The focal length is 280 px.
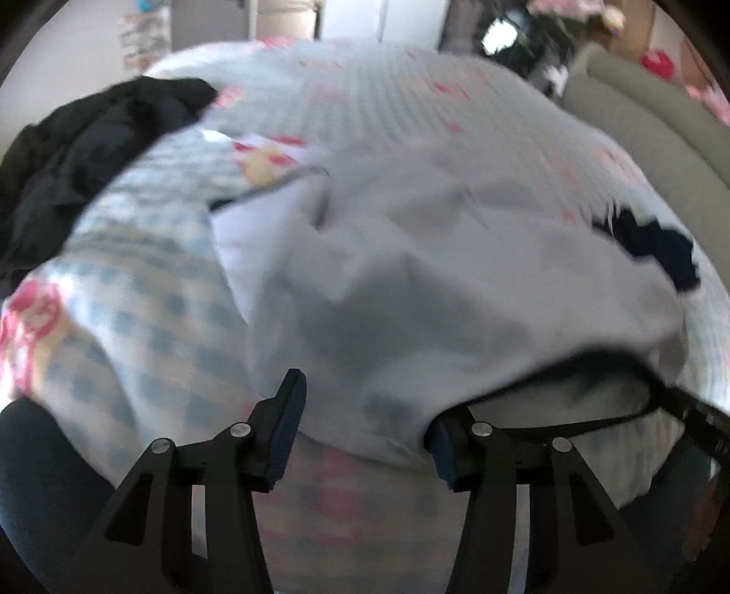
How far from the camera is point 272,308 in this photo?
0.14 metres

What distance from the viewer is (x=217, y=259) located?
0.18 metres

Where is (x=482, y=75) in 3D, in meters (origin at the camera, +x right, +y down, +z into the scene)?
(0.451, -0.831, 0.705)

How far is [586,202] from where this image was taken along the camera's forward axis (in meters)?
0.37

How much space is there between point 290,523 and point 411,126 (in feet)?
1.64

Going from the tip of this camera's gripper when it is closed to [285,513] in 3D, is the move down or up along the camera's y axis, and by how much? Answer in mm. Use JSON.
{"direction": "down", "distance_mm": 72}

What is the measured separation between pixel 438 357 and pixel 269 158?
0.28 meters

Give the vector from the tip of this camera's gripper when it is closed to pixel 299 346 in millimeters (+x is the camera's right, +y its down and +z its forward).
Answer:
(-28, -14, 1)

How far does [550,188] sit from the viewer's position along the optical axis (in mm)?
357

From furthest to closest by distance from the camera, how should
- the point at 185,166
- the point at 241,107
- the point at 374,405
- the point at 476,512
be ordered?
the point at 241,107 > the point at 185,166 > the point at 374,405 > the point at 476,512

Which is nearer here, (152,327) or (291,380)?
(291,380)

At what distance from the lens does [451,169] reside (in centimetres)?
31.9

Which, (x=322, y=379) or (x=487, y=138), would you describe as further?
(x=487, y=138)

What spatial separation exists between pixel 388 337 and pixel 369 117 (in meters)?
0.41

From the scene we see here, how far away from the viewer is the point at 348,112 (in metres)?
0.39

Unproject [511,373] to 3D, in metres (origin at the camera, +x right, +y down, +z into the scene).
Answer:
(0.062, 0.028, 0.101)

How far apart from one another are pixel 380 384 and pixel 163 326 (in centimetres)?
12.8

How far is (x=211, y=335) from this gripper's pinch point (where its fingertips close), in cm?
8.9

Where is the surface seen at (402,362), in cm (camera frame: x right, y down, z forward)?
(1.9, 2.5, 11.9)

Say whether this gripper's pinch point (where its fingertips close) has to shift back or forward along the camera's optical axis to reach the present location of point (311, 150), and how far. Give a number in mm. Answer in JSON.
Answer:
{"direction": "forward", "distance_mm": 167}

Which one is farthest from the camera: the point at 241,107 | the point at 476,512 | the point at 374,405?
the point at 241,107

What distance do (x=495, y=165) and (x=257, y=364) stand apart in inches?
16.35

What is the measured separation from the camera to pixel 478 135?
0.42 m

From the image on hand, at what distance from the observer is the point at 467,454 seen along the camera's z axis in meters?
0.07

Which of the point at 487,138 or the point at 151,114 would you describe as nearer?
the point at 151,114

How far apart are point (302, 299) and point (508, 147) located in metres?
0.52

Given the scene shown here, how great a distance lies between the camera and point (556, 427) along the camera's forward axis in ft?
0.41
